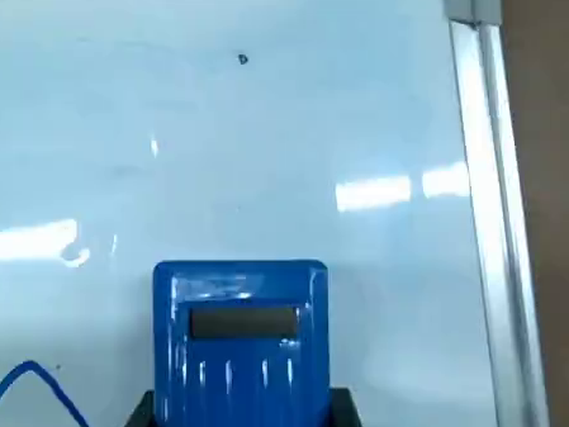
<question>If I'm looking through this camera, how far away is the eraser at 240,371, in mm?</question>
<answer>I'd say 128 millimetres.</answer>
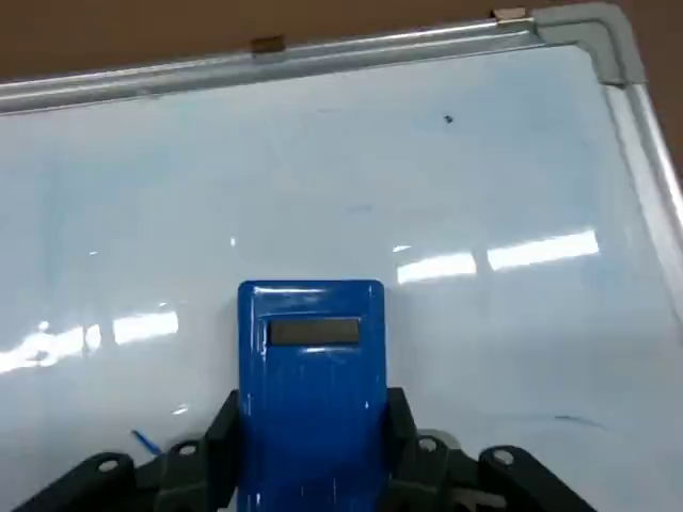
<question>If I'm looking through this camera, how far away is the surface at 383,145, in mm?</question>
<answer>I'd say 189 millimetres.</answer>
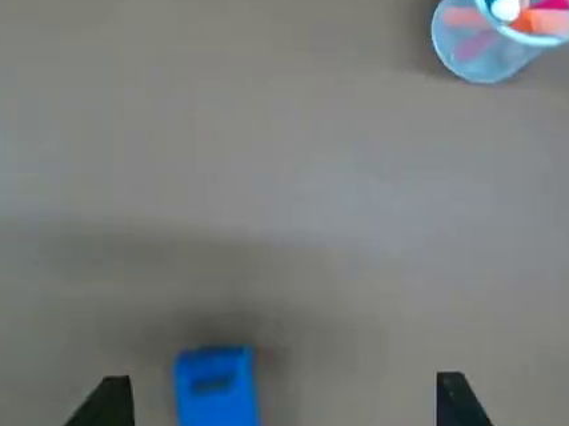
<question>If I'm looking through this camera, how far away is the surface at 501,424, in mm?</question>
<answer>I'd say 386 millimetres.</answer>
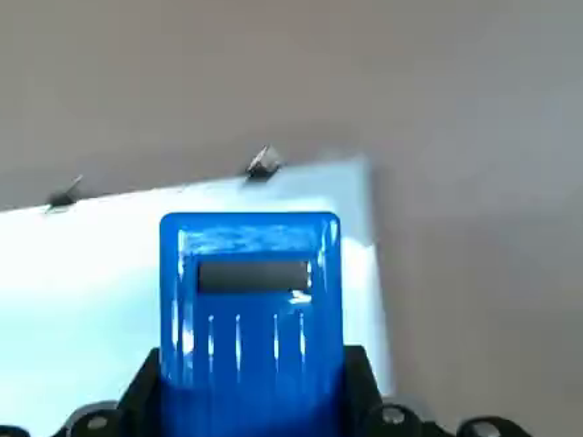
<question>If I'm looking through this camera, how far away is the surface at 480,33, in mm?</question>
<answer>I'd say 273 millimetres.</answer>
